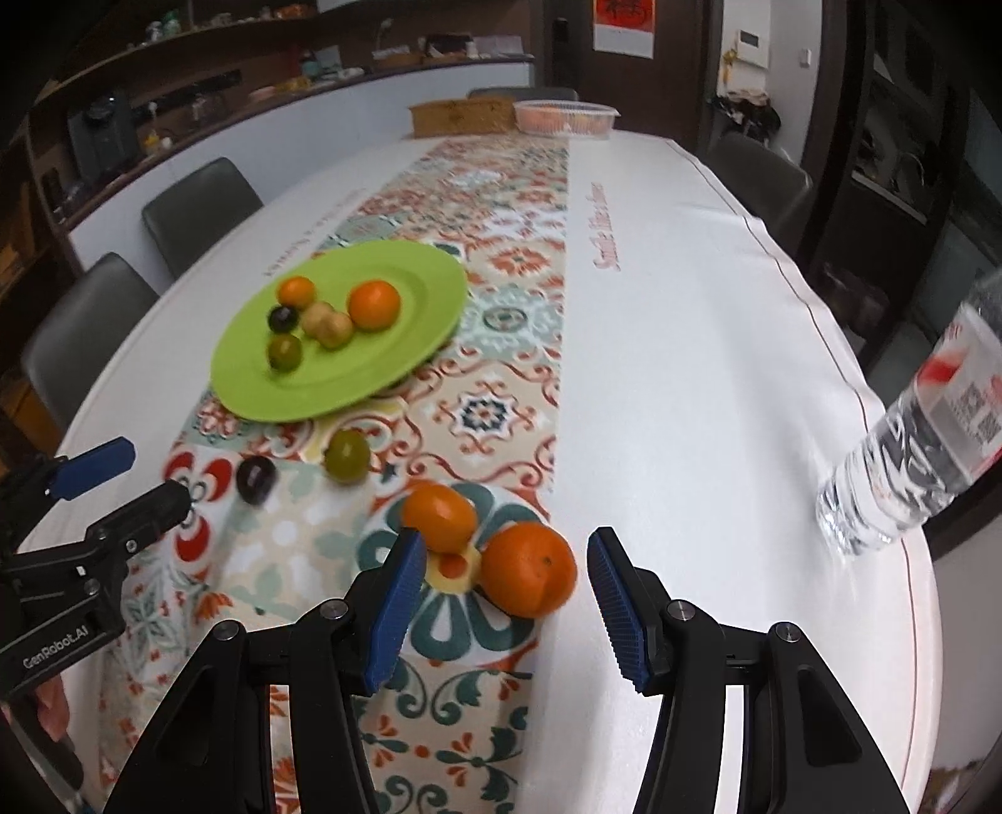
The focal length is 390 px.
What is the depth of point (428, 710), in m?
0.133
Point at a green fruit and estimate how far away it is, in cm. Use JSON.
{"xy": [346, 459], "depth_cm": 18.6}
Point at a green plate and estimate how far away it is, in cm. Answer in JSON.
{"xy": [332, 380], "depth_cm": 23.7}
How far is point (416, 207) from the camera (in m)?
0.432
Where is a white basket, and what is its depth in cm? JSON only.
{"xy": [540, 117], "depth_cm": 68.1}
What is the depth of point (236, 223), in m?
0.800
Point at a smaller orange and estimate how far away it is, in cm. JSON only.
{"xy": [374, 303], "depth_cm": 24.9}
